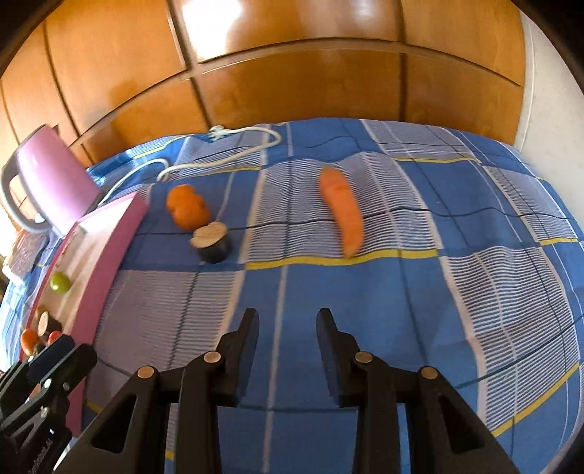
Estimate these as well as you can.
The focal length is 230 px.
When the blue checked bedspread @ [465, 279] and the carrot @ [335, 191] are compared by distance to the camera, the closer is the blue checked bedspread.
The real width of the carrot @ [335, 191] is roughly 0.024m.
The straight-line distance between the blue checked bedspread @ [465, 279] and the carrot @ [335, 191] is 0.137m.
